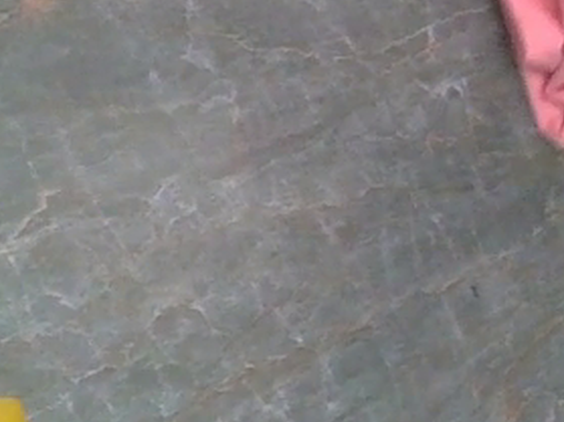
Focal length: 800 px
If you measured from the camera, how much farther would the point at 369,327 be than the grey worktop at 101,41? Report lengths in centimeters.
5.0 cm

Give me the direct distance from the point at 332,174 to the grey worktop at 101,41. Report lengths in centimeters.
11.6 cm

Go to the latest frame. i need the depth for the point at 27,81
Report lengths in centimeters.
29.1 cm

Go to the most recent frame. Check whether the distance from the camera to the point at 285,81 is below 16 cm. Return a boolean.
False

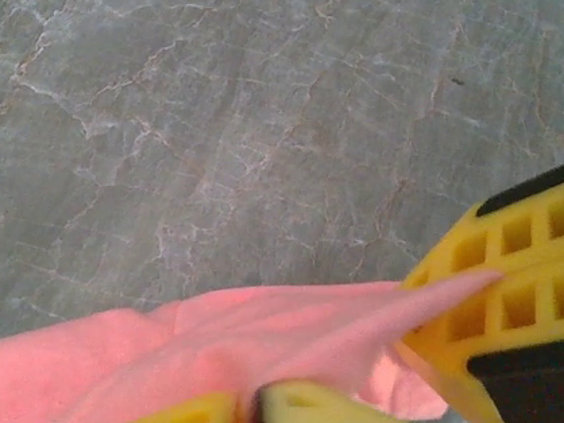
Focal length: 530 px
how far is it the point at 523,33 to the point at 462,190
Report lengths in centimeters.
10.5 cm

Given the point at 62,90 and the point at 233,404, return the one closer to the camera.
The point at 233,404

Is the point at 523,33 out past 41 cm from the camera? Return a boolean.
False

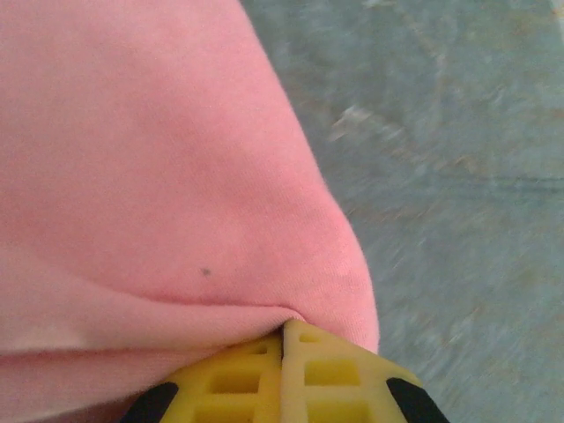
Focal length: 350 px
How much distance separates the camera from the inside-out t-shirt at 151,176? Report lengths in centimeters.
6.7 cm

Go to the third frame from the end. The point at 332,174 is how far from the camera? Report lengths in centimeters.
35.6 cm

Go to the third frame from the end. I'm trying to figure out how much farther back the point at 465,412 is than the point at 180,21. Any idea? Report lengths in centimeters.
5.4 cm

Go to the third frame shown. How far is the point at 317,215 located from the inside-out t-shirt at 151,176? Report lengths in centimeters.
4.0 cm

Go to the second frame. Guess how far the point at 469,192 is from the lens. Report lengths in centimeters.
25.3 cm

